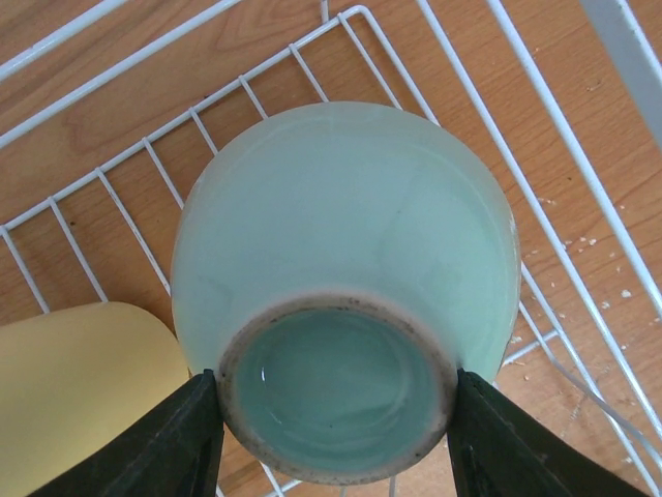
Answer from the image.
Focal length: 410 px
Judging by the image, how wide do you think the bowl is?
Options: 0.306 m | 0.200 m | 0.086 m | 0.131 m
0.086 m

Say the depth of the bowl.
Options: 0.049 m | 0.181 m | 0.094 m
0.094 m

